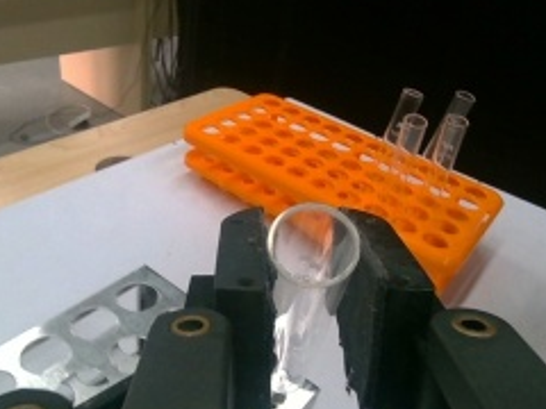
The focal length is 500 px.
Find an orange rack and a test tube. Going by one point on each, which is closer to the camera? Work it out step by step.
Orange rack: at (278, 153), depth ≈ 39.6 cm
Test tube: at (305, 294), depth ≈ 9.0 cm
Comparison: 9.0 < 39.6
Answer: test tube
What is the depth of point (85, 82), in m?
2.106
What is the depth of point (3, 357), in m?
0.184
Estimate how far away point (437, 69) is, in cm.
106.1
